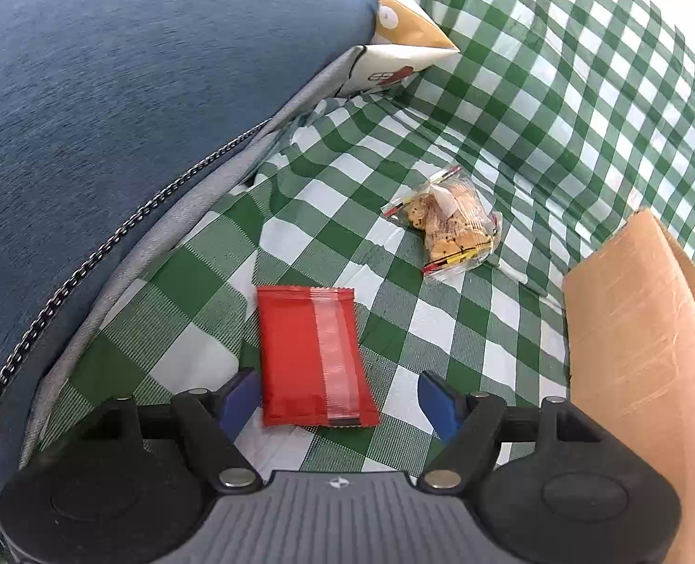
The spot at 43,312 nearer to the lens than the spot at 350,346? Reply YES or NO. Answer: YES
which of the spot at 247,112 and the spot at 478,476 does the camera see from farther away
Answer in a sentence. Answer: The spot at 247,112 is further.
In this picture, how far from the camera is the spot at 592,338, in inches? Tell me briefly. Answer: Maybe 9.7 in.
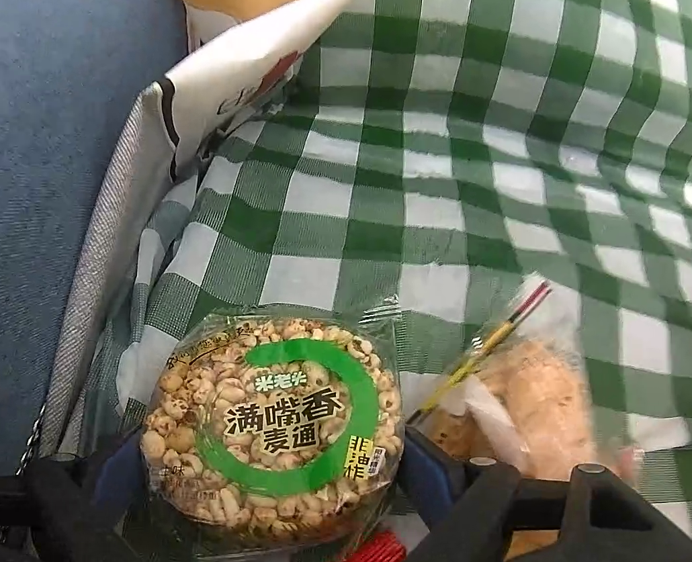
The spot at 97,328 nearer to the lens than the spot at 196,446? Reply YES or NO. Answer: NO
which of the spot at 323,487 and the spot at 83,16 does the camera see from farther away
Answer in a sentence. Answer: The spot at 83,16 is further.
In this picture, how far from the camera is the spot at 144,103, in inches? Tell me briefly. Answer: Maybe 6.5 in.
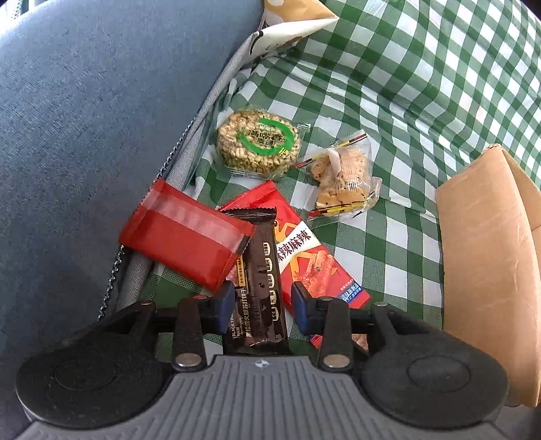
The spot at 389,426 nearer to the lens than the spot at 232,154? Reply YES or NO. Answer: YES
which of the spot at 281,341 and the spot at 284,94 does the camera see from farther away
Answer in a sentence. Answer: The spot at 284,94 is further.
In this picture, how far from the camera is the spot at 380,258, in inches? Tell me briefly. Answer: Maybe 9.4 in.
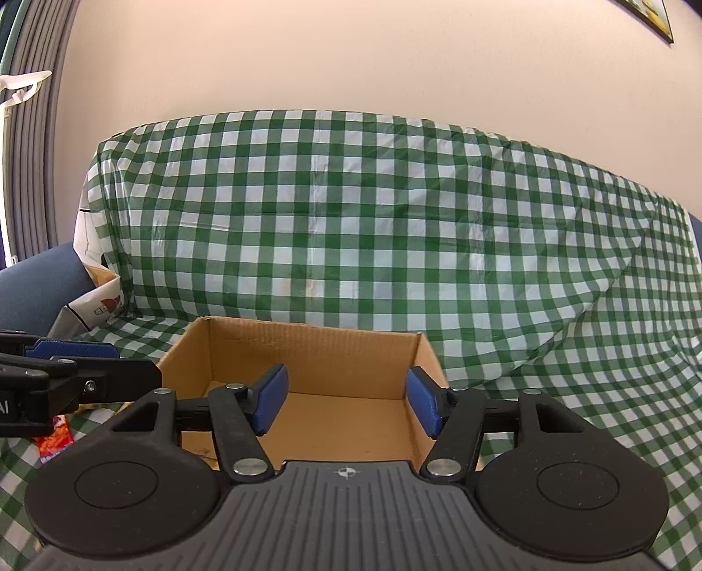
The spot at 567,315 nearer to the lens than the spot at 459,58? Reply YES or NO. Answer: YES
which of the spot at 432,137 and the spot at 287,354 does the camera see from farther away
Answer in a sentence. Answer: The spot at 432,137 is further.
In this picture, how far from the camera is the spot at 341,362, in inches? Tell me briefly. Answer: Maybe 16.0 in.
